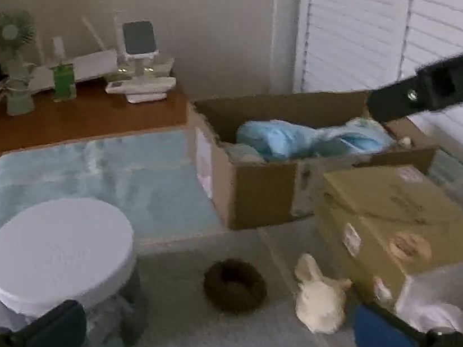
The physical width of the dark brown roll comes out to 4.5 cm.
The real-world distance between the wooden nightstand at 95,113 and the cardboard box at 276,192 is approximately 49.5 cm.
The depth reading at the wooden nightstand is 73.2 cm.
